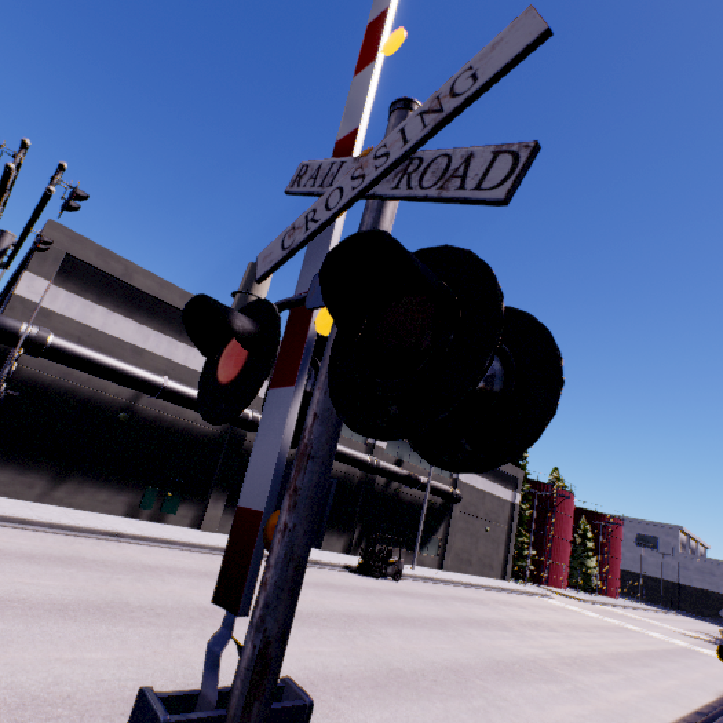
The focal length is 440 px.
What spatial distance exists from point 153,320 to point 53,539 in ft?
35.2

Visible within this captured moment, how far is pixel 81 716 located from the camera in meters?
5.05

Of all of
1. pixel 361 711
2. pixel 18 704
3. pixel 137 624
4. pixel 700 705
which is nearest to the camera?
pixel 18 704

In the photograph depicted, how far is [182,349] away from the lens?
71.1 ft

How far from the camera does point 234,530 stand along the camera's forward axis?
2.20 metres

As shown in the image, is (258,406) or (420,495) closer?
(258,406)

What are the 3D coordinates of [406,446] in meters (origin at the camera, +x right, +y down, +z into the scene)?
(3.42, 6.58, 33.91)

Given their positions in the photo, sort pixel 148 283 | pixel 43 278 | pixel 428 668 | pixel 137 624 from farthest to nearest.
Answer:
1. pixel 148 283
2. pixel 43 278
3. pixel 428 668
4. pixel 137 624

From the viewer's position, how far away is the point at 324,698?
7336 mm

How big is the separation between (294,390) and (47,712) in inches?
229

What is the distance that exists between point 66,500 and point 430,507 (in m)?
25.7

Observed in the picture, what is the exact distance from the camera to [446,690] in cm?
936

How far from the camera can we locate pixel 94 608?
8.51 metres

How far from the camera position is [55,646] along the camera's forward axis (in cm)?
654

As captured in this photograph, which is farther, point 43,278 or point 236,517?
point 43,278

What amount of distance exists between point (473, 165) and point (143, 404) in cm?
2136

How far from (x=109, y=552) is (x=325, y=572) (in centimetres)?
1058

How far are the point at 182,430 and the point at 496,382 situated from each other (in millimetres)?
22002

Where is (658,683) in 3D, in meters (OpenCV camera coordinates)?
(10.54, 11.47, 15.95)

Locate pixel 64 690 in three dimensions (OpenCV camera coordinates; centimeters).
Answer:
(-387, 428, 547)

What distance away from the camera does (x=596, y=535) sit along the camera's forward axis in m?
71.1

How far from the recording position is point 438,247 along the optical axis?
1.68 metres

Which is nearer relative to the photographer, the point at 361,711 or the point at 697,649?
the point at 361,711
